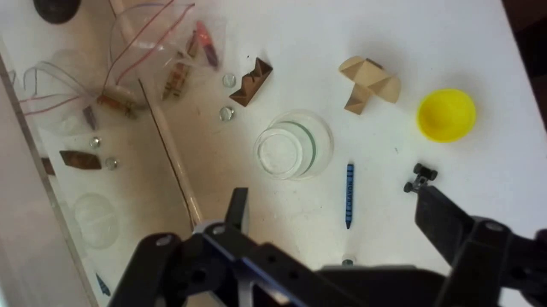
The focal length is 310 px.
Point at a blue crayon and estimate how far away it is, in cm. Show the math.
Position in the image: (350, 165)
Edges: (348, 228), (350, 164)
Size in pixels = sqrt((350 - 348)**2 + (228 - 164)**2) = 64 px
True size ~ 8.5 cm
Distance = focal length * true size / size in pixels = 310 * 8.5 / 64 = 41.2 cm
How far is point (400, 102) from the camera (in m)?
0.379
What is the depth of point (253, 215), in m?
0.444
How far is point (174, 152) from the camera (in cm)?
46.5
